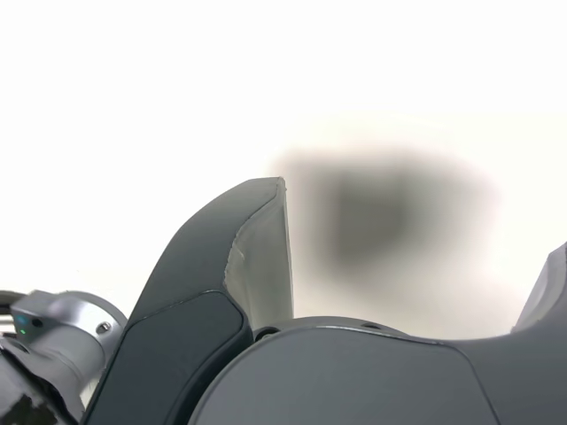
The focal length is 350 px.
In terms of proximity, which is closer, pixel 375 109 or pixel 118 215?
pixel 375 109

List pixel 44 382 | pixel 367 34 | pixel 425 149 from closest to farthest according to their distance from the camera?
pixel 367 34
pixel 425 149
pixel 44 382

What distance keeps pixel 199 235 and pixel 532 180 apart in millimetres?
253

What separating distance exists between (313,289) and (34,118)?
0.270m

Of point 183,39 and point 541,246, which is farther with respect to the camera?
point 541,246

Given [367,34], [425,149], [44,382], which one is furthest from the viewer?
[44,382]

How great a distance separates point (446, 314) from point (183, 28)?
1.004 ft

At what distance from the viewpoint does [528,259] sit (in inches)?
10.50

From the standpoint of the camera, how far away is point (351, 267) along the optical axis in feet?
0.953

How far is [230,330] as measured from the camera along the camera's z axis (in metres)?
0.068

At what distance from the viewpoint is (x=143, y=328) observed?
0.070 m

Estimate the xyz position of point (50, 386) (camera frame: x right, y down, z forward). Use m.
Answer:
(-0.186, 0.140, 0.277)

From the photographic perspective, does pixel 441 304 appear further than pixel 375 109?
Yes

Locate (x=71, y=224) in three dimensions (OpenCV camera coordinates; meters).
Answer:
(-0.191, 0.010, 0.313)

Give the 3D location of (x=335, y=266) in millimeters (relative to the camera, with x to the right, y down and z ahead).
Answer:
(46, 45, 292)

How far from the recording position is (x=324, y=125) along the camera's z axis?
9.81 inches

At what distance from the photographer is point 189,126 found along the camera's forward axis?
263 millimetres

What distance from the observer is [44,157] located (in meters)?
0.290

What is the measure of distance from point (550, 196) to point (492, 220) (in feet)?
0.135

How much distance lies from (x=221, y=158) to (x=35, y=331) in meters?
0.253

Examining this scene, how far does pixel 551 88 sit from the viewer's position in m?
0.221

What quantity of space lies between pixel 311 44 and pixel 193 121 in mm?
102

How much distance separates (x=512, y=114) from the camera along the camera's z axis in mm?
229
